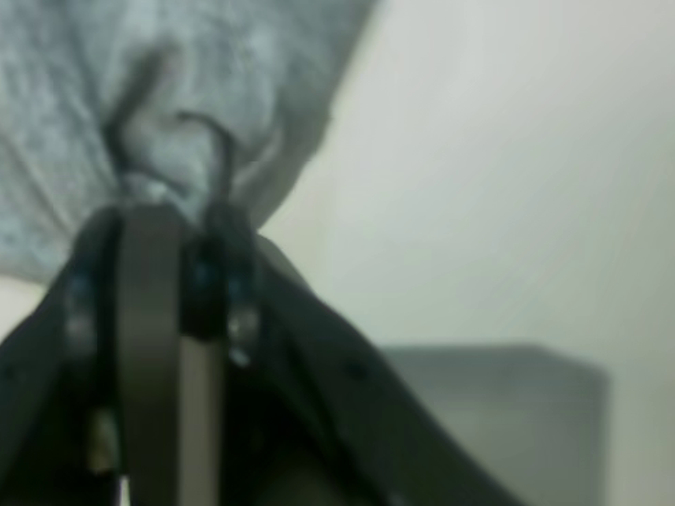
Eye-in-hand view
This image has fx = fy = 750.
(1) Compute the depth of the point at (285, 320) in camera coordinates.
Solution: It's roughly 9.2cm from the lens.
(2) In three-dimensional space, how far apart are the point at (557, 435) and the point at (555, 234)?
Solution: ~3.2cm
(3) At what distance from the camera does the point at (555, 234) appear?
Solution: 12.1cm, roughly.
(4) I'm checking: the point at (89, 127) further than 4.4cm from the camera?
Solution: Yes
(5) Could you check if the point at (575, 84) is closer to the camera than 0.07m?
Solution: No
